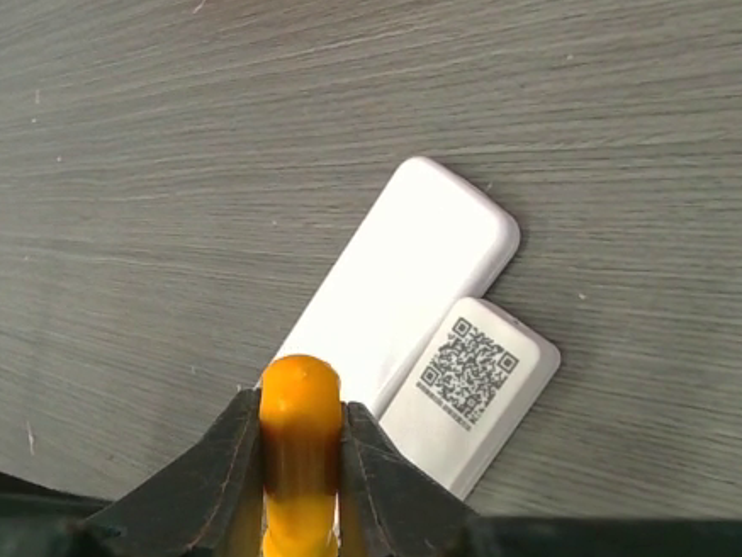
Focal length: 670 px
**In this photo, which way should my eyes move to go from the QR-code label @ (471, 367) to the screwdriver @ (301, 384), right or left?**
left

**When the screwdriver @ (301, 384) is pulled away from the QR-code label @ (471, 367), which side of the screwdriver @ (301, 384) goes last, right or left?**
right

